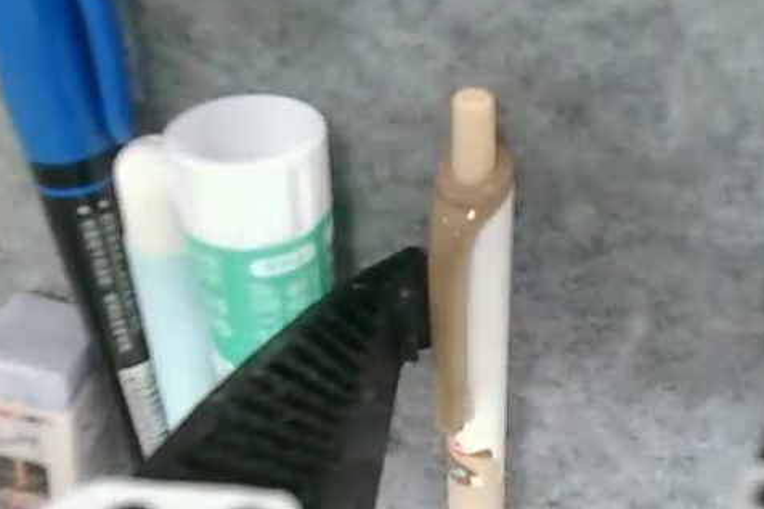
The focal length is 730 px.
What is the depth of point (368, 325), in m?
0.100
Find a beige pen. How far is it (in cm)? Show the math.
Pixel: (469, 320)
Edge pixels: (431, 322), (508, 324)
Size in the image = sqrt((508 - 431)^2 + (324 - 322)^2) = 77 px
Real size: about 1.1 cm
Distance = focal length * real size / size in the image = 730 * 1.1 / 77 = 10.4 cm
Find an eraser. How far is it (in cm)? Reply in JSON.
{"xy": [26, 402], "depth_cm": 11.4}
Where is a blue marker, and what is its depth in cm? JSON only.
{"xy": [60, 29], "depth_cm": 8.7}
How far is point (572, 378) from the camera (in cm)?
12.2
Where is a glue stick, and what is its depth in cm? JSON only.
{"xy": [244, 223], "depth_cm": 9.1}
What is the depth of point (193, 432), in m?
0.086
